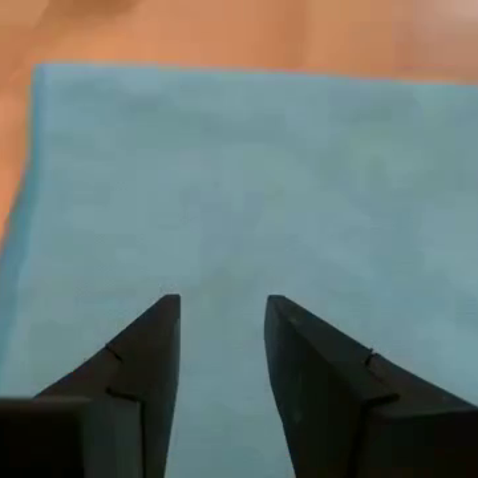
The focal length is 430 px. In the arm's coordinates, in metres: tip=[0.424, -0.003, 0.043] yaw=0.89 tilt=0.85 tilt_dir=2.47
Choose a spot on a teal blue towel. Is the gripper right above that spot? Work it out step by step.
Teal blue towel: pixel (387, 199)
Spot straight below the gripper: (213, 361)
Gap right in the image ≈ 0.074 m
Gap up in the image ≈ 0.065 m
Image right, in the arm's axes = (cos(yaw), sin(yaw)) = (cos(0.89), sin(0.89)) = (0.629, 0.777)
Image up, in the arm's axes = (-sin(yaw), cos(yaw)) = (-0.777, 0.629)
Move = gap right × image right + gap up × image up = 0.074 × (0.629, 0.777) + 0.065 × (-0.777, 0.629) = (-0.004, 0.098) m
Target = tip + move = (0.424, -0.003) + (-0.004, 0.098) = (0.420, 0.095) m
Length of the move = √((-0.004)² + 0.098²) = 0.098 m
Lined up (within 0.02 m)? 0.098 ≥ 0.02, so no
